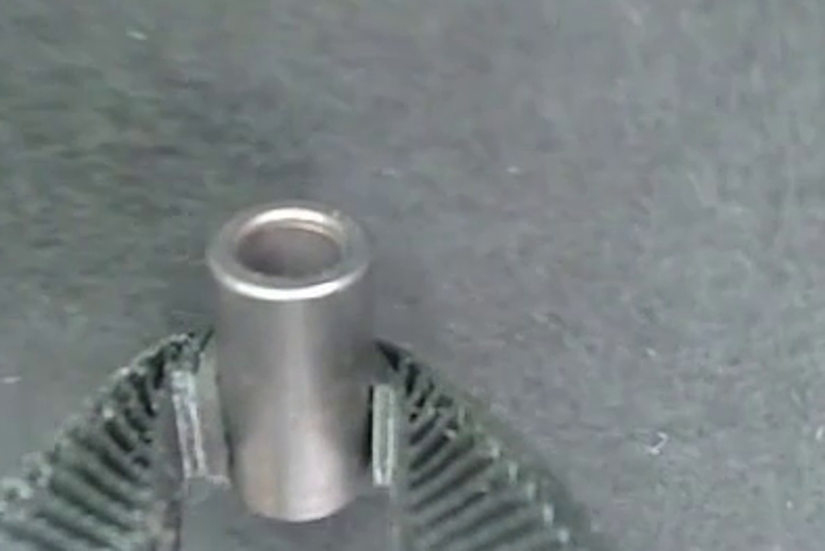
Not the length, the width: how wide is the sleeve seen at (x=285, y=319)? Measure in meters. 0.019 meters.
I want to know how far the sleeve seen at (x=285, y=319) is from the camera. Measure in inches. 4.1 inches.
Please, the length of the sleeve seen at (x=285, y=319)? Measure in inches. 1.6 inches.
